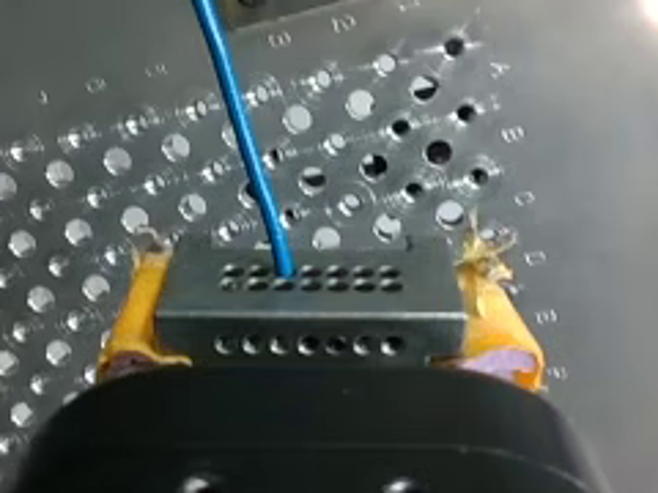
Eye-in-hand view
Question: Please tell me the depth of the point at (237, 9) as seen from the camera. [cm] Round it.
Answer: 24 centimetres.

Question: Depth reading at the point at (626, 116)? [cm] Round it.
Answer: 25 centimetres.

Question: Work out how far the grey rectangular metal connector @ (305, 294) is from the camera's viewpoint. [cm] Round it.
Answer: 12 centimetres.

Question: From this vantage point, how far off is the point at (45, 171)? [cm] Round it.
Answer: 27 centimetres.

